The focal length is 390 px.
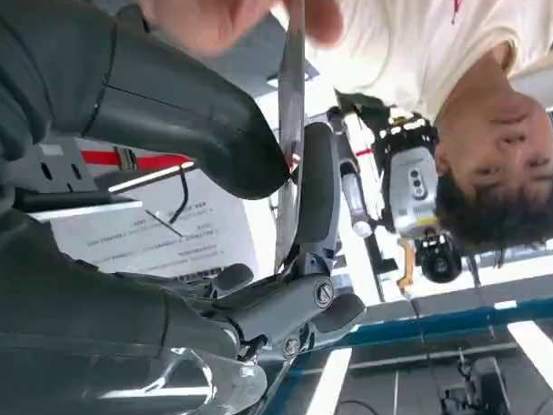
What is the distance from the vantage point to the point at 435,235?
1.769 m

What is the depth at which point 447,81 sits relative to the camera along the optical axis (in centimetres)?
67.1

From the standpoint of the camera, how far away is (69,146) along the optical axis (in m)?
1.126

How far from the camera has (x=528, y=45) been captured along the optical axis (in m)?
0.749

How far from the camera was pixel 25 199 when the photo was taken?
921 millimetres

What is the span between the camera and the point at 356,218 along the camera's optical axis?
6.226 ft

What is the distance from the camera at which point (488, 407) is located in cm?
167.0

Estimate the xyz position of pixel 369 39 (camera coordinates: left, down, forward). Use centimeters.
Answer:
(-15.2, -27.3, 63.7)

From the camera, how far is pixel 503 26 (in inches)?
26.89

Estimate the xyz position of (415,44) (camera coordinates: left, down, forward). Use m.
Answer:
(-0.229, -0.269, 0.644)

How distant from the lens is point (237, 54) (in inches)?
118.45

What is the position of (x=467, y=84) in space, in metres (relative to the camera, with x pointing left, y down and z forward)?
(-0.326, -0.210, 0.662)
